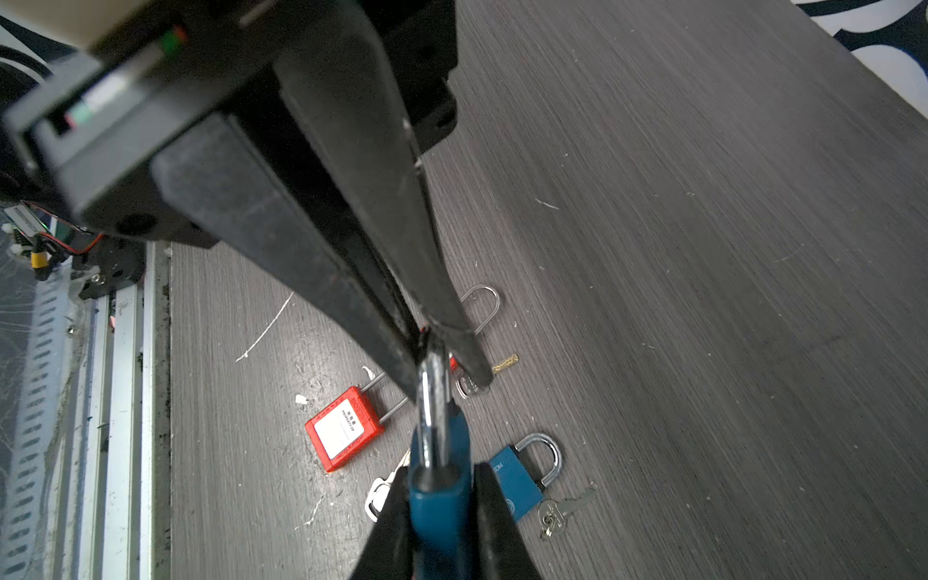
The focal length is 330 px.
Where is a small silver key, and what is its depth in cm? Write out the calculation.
Position in the image: (556, 512)
Edge pixels: (540, 523), (597, 492)
Size in the image = √((597 - 540)² + (523 - 492)²) = 65 px
Physical size ≈ 4.4 cm
Distance from the camera = focal length · physical size / size in the image = 330 · 4.4 / 65 = 22.3 cm
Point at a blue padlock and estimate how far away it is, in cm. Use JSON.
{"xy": [523, 490], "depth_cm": 21.8}
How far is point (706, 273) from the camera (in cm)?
26.5
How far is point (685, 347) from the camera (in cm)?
24.8
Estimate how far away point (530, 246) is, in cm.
29.1
